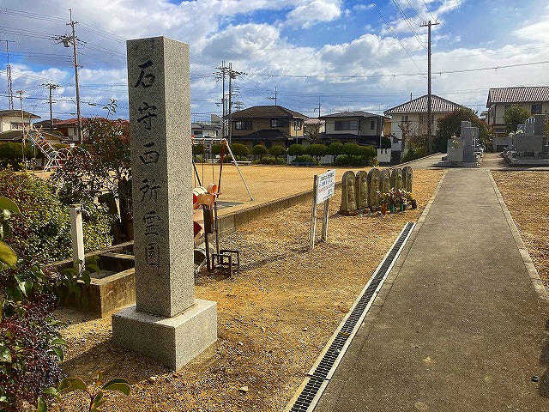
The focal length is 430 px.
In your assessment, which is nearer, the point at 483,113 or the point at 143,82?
the point at 143,82

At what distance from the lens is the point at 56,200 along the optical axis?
21.9 feet

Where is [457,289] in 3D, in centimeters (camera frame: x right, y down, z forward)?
(256, 117, 596)

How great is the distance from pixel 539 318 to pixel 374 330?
78.4 inches

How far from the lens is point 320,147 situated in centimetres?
3781

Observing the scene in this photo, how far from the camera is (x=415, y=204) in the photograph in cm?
1258

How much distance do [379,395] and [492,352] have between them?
145 centimetres

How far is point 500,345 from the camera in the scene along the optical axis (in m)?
4.37

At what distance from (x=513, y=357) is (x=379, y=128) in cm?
4806

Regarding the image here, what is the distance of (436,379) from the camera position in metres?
3.78

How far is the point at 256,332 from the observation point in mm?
4715

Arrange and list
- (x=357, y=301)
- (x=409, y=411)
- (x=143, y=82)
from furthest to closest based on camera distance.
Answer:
(x=357, y=301) → (x=143, y=82) → (x=409, y=411)

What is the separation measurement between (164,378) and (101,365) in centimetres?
66

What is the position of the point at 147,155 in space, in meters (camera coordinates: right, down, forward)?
(-1.21, -0.48, 4.07)

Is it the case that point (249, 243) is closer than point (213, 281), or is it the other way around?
point (213, 281)

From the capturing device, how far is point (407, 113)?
58844 mm

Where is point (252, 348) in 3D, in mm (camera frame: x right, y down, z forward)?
(-222, 1451, 4336)

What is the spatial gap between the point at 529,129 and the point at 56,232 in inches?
1149

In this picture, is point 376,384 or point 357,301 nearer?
point 376,384

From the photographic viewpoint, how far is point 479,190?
15703 millimetres

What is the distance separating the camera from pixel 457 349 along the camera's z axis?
14.1ft

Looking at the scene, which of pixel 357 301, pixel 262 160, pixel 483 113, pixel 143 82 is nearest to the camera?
pixel 143 82

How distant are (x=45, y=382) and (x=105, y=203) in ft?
18.4
